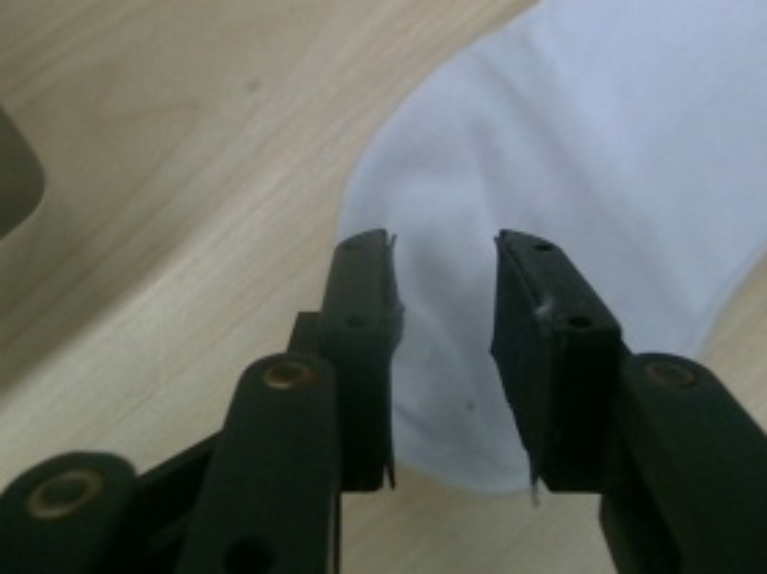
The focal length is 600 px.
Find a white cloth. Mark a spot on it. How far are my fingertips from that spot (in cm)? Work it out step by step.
Where the fingertips would meet: pixel (437, 283), depth ≈ 11.4 cm
White cloth: pixel (644, 125), depth ≈ 15.5 cm
Forward = object depth - fingertip depth = 15.5 - 11.4 = 4.1 cm
Right of the fingertips ≈ 5.7 cm
Down from the fingertips ≈ -3.8 cm
Total distance = √(forward² + right² + down²) = √(4.1² + 5.7² + (-3.8)²) = 8.0 cm
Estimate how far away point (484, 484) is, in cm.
14.4
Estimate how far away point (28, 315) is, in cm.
14.0
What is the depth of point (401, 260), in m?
0.138
